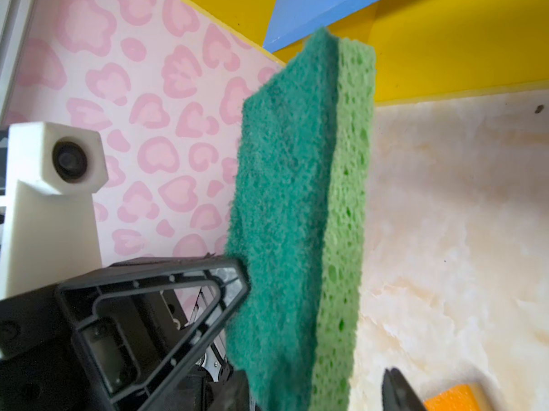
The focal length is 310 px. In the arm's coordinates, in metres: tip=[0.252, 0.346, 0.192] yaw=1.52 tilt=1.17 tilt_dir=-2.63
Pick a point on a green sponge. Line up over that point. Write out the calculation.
Green sponge: pixel (306, 125)
Going straight down, the gripper lands at: (310, 387)
Error right in the image: about 0.024 m
Error up in the image: about 0.069 m
Image right, in the arm's axes = (cos(yaw), sin(yaw)) = (cos(1.52), sin(1.52)) = (0.051, 0.999)
Image up, in the arm's axes = (-sin(yaw), cos(yaw)) = (-0.999, 0.051)
Move = error right * image right + error up * image up = 0.024 * (0.051, 0.999) + 0.069 * (-0.999, 0.051) = (-0.068, 0.027) m
Goal = tip + move = (0.252, 0.346) + (-0.068, 0.027) = (0.184, 0.373) m
Distance to move = sqrt((-0.068)^2 + 0.027^2) = 0.073 m
Lined up already (within 0.02 m)? 0.073 >= 0.02, so no
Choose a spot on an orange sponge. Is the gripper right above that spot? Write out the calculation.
Orange sponge: pixel (460, 408)
Going straight down, the gripper lands at: (310, 387)
Error right in the image: about -0.044 m (measured in the arm's xy plane; from this camera angle, the point appears right of the landing spot)
Error up in the image: about -0.022 m
Image right, in the arm's axes = (cos(yaw), sin(yaw)) = (cos(1.52), sin(1.52)) = (0.051, 0.999)
Image up, in the arm's axes = (-sin(yaw), cos(yaw)) = (-0.999, 0.051)
Move = error right * image right + error up * image up = -0.044 * (0.051, 0.999) + (-0.022) * (-0.999, 0.051) = (0.020, -0.045) m
Goal = tip + move = (0.252, 0.346) + (0.020, -0.045) = (0.272, 0.301) m
Distance to move = sqrt(0.020^2 + (-0.045)^2) = 0.049 m
Lined up (within 0.02 m)? 0.049 >= 0.02, so no
